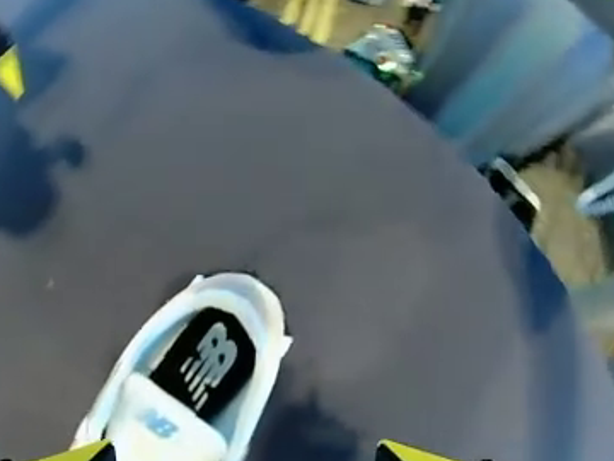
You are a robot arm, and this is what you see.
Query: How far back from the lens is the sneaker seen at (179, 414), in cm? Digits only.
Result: 17.1
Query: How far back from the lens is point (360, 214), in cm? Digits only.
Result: 34.1
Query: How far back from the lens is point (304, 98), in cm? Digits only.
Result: 37.5
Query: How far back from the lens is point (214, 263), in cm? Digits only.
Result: 29.6
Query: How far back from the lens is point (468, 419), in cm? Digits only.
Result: 30.2
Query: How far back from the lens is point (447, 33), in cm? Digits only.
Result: 60.4
